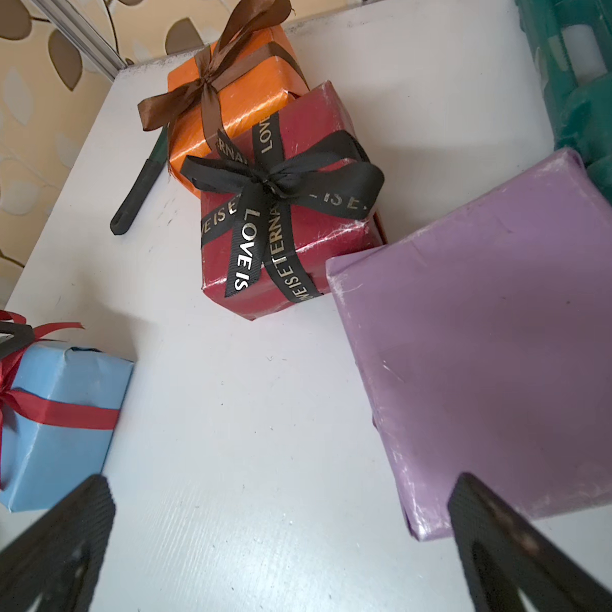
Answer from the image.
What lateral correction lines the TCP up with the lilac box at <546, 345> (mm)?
It comes to 118 mm right.

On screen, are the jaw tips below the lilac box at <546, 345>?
Yes.

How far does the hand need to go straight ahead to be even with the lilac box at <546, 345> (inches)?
Looks like 2.6 in.

